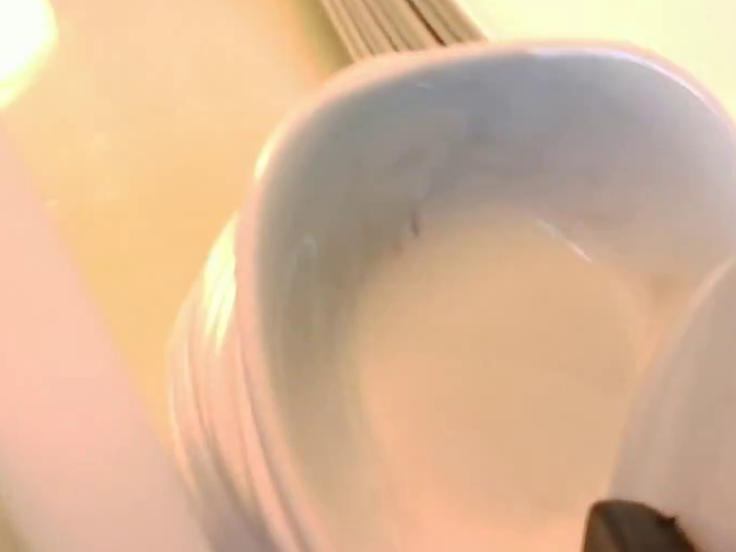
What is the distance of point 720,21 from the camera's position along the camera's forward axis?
325mm

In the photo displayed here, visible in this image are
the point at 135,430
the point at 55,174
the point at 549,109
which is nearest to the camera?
the point at 135,430

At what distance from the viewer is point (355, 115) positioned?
0.683 ft

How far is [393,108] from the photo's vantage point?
215mm

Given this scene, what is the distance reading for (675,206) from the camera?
0.794 ft

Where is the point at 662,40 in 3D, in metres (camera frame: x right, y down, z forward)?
(0.091, -0.073, 0.318)

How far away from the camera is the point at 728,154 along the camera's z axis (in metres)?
0.24

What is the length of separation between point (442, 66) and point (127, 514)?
0.374 feet

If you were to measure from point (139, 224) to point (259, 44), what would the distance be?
88mm

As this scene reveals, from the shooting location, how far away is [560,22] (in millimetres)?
313

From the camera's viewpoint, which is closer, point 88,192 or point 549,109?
point 549,109

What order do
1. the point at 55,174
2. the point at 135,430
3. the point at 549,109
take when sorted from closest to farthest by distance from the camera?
the point at 135,430 < the point at 549,109 < the point at 55,174

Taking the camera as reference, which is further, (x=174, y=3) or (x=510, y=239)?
(x=174, y=3)

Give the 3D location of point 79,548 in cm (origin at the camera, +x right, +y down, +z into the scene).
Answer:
(-4.9, 4.6, 16.5)

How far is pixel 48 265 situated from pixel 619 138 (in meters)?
0.13

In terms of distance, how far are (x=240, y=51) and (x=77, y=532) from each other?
243 mm

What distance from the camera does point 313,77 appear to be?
0.38 meters

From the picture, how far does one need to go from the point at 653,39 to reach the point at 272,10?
14.3 cm

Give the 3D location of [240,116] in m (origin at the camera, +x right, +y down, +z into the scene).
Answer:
(-0.047, -0.059, 0.364)

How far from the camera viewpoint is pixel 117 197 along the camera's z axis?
33.9 centimetres

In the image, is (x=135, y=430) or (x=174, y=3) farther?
(x=174, y=3)

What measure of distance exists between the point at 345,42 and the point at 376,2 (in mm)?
36

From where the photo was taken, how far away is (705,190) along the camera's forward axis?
0.786 feet
